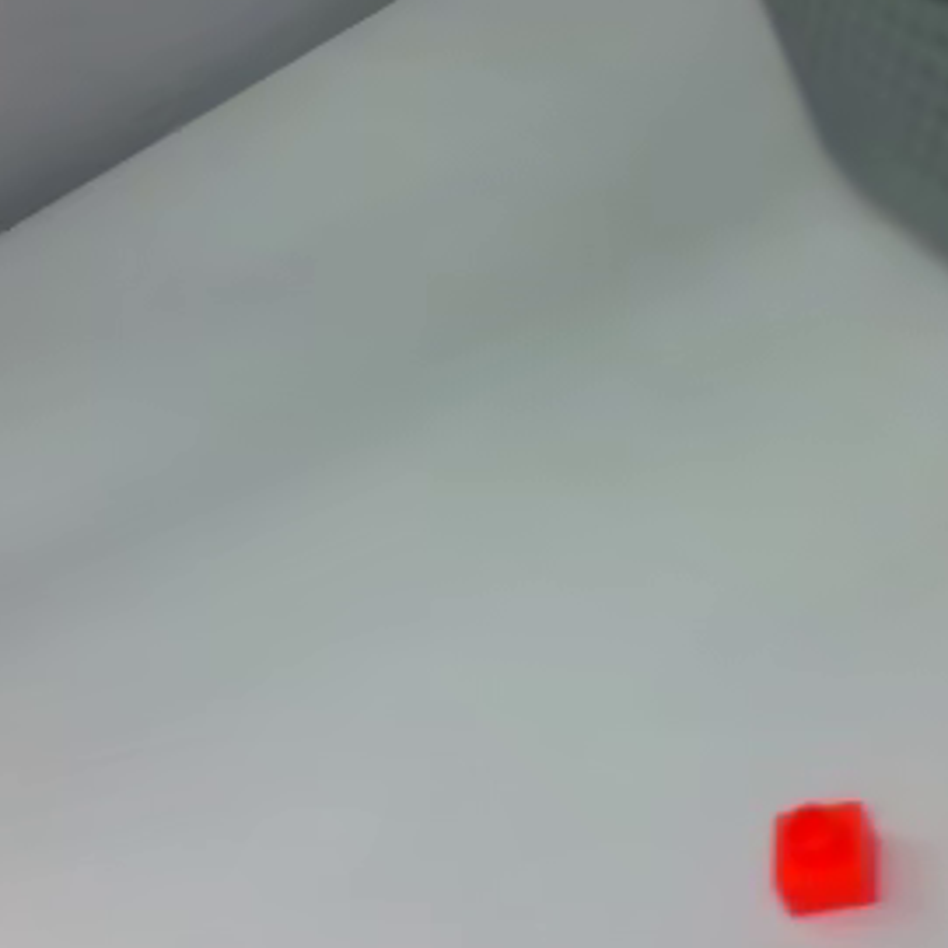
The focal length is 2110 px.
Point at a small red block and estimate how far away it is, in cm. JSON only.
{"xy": [827, 844], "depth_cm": 35.6}
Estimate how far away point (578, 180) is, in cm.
60.3
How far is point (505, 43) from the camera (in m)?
0.701
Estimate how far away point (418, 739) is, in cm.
44.2
